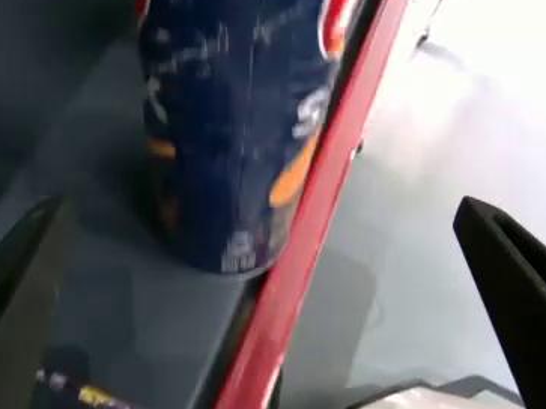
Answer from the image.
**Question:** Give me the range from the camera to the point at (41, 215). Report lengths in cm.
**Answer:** 10.7cm

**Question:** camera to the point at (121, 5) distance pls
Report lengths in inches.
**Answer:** 13.1in

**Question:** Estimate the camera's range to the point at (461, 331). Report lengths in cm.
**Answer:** 127.0cm

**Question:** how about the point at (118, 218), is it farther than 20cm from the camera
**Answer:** yes

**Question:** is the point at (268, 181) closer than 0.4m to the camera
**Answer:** yes

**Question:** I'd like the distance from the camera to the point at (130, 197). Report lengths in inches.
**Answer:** 10.2in

